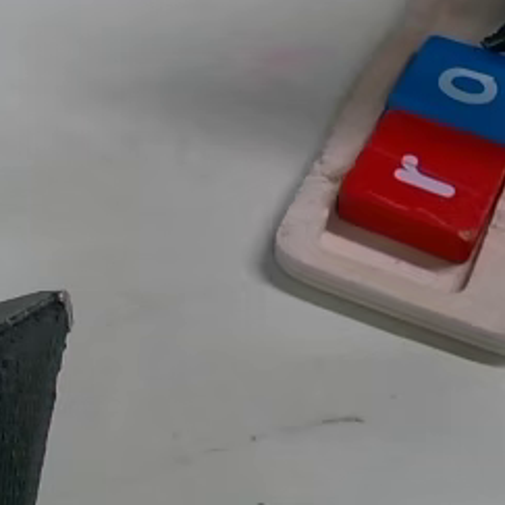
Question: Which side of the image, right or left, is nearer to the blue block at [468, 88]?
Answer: Right.

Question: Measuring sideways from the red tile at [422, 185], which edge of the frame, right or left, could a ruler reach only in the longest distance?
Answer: Left.

